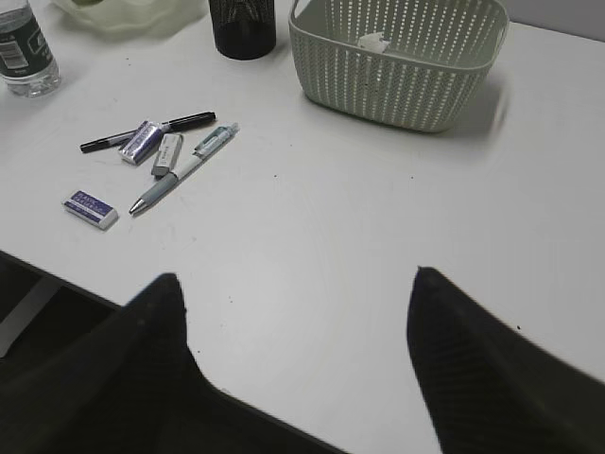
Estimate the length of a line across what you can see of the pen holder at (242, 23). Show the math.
Physical span ~ 7.3 cm
Edges: (214, 29), (275, 29)
Apparent span = 275 - 214 = 61 px
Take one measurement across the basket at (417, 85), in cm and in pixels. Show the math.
Physical span ~ 18.8 cm
Edges: (296, 66), (491, 66)
Apparent span = 491 - 296 = 195 px
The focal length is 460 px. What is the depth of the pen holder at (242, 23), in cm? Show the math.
Depth = focal length * physical span / apparent span = 460 * 7.3 / 61 = 55.0 cm
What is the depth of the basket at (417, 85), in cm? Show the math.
Depth = focal length * physical span / apparent span = 460 * 18.8 / 195 = 44.3 cm
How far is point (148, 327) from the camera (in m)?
0.093
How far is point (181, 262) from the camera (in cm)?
38.8
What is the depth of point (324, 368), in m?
0.334
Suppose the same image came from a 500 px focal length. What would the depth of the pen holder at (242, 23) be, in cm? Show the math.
Depth = focal length * physical span / apparent span = 500 * 7.3 / 61 = 59.8 cm
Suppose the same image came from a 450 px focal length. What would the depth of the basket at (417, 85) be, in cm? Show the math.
Depth = focal length * physical span / apparent span = 450 * 18.8 / 195 = 43.4 cm
